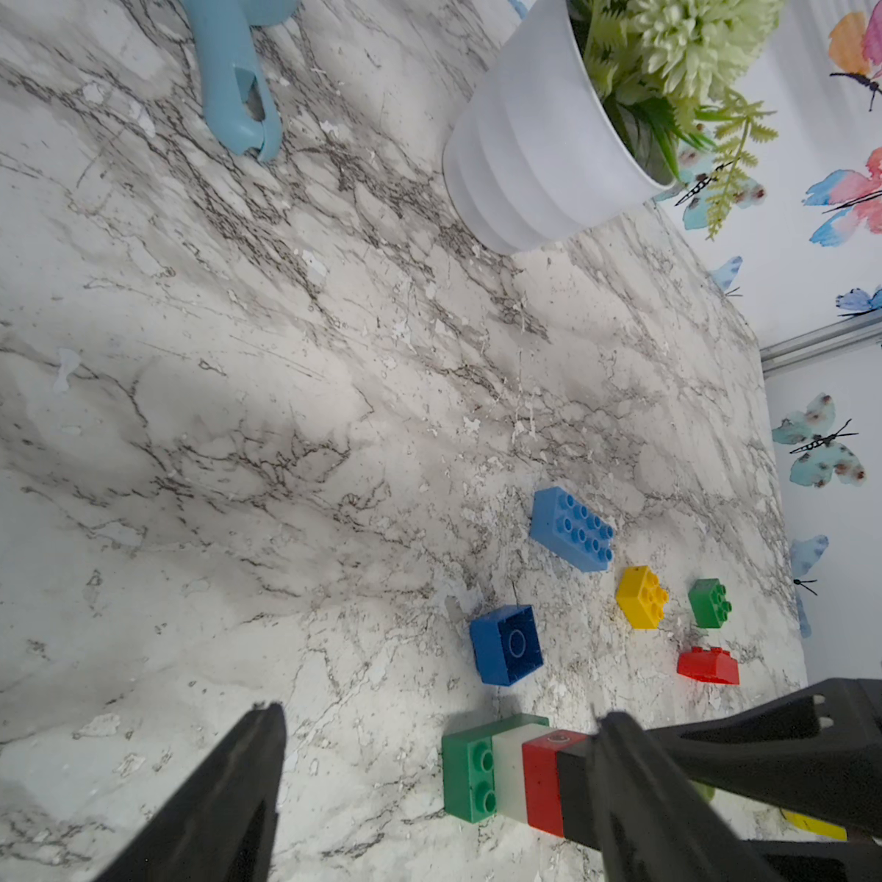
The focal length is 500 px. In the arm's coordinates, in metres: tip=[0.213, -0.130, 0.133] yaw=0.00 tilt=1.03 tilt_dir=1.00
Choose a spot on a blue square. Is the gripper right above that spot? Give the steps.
Blue square: at (502, 632)
Going straight down, the gripper lands at: (205, 684)
Gap right in the picture ≈ 0.148 m
Gap up in the picture ≈ 0.018 m
Picture right, in the arm's axes = (cos(yaw), sin(yaw)) = (cos(0.00), sin(0.00)) = (1.000, 0.000)
Picture up, in the arm's axes = (-sin(yaw), cos(yaw)) = (0.000, 1.000)
Move = gap right × picture right + gap up × picture up = 0.148 × (1.000, 0.000) + 0.018 × (0.000, 1.000) = (0.148, 0.018) m
Target = tip + move = (0.213, -0.130) + (0.148, 0.018) = (0.361, -0.112) m
Length of the move = √(0.148² + 0.018²) = 0.149 m
Lined up (within 0.02 m)? 0.149 ≥ 0.02, so no
